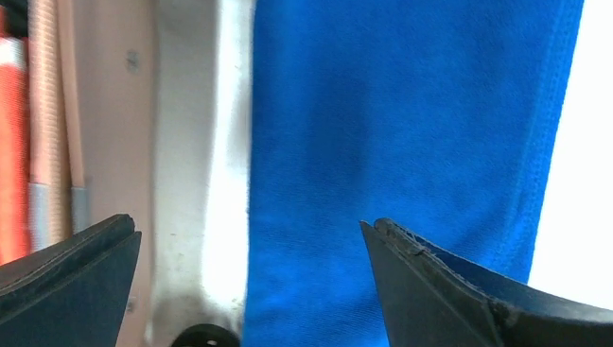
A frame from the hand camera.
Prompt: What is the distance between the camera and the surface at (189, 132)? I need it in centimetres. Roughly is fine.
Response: 23 cm

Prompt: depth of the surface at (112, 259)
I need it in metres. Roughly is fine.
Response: 0.12 m

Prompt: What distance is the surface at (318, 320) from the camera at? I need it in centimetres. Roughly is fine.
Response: 23 cm

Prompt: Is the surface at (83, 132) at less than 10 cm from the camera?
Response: No

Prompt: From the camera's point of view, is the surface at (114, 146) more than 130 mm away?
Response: Yes

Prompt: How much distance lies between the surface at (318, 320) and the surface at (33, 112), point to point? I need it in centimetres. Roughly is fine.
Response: 19 cm

